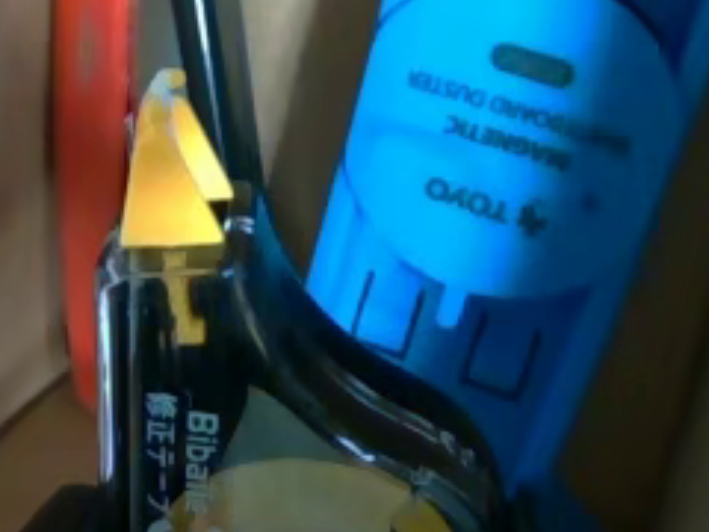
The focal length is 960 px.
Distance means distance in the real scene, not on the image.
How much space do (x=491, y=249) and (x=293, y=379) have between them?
8.4cm

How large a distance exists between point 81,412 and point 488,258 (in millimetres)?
96

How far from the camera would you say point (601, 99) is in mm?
148

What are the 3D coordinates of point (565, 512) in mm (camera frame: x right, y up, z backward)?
(18, -21, -84)

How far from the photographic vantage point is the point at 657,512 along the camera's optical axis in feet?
0.643

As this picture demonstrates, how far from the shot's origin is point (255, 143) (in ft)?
0.616

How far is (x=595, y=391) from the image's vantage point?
191mm

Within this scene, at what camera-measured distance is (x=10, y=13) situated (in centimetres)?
16.3

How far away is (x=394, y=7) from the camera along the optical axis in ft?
0.501

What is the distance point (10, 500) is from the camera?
175 mm

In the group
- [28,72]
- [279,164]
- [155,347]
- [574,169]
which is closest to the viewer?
[155,347]

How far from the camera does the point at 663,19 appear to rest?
0.476 ft

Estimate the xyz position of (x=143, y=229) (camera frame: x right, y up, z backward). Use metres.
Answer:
(-0.018, 0.003, -0.079)

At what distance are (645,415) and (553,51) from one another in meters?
0.079

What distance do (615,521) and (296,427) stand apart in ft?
0.449

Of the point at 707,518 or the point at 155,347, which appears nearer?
the point at 155,347

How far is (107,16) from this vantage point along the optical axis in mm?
169

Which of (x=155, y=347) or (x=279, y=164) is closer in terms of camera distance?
(x=155, y=347)

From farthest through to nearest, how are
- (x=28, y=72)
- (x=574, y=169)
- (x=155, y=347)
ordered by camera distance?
(x=28, y=72)
(x=574, y=169)
(x=155, y=347)

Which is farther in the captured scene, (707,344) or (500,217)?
(707,344)

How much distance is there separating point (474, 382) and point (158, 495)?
0.109 meters

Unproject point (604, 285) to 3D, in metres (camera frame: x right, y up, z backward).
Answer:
(0.040, -0.003, -0.158)

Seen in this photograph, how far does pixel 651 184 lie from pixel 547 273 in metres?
0.021
